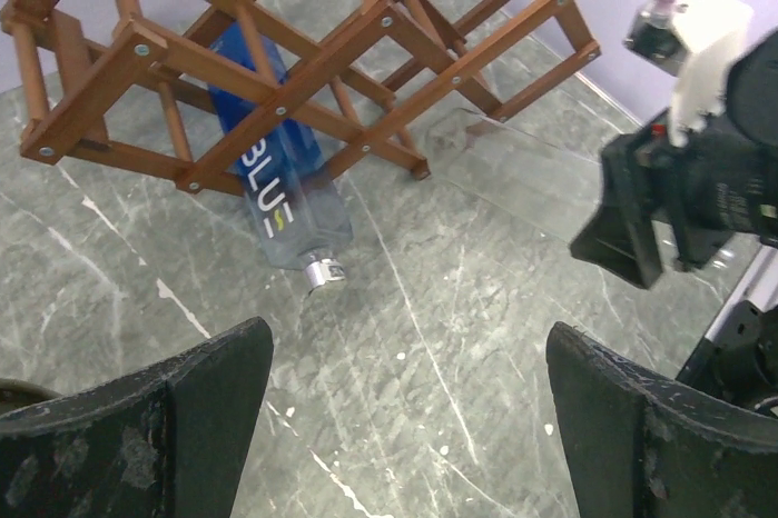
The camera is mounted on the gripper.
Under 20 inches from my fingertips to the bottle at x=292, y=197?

yes

